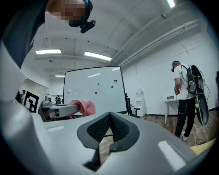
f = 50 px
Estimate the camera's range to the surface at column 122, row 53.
2.7 m

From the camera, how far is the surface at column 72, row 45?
2.0 m

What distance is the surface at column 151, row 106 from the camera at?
1.8 m

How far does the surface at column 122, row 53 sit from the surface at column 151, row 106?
3.2 m

